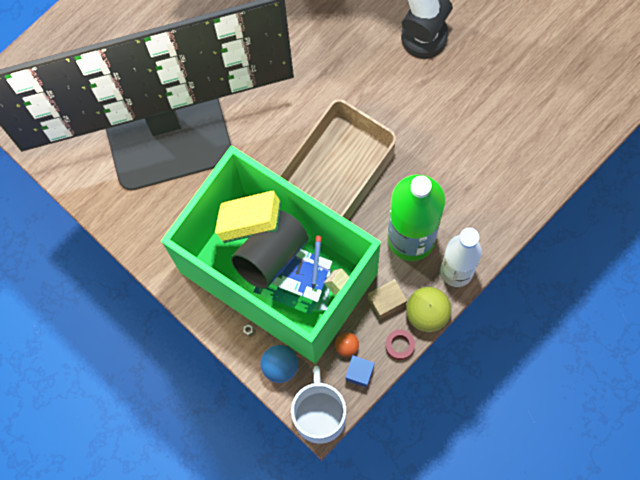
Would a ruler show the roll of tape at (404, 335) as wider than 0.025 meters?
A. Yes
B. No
A
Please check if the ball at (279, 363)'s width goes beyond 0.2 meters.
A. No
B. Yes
A
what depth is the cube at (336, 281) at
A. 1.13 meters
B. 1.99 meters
B
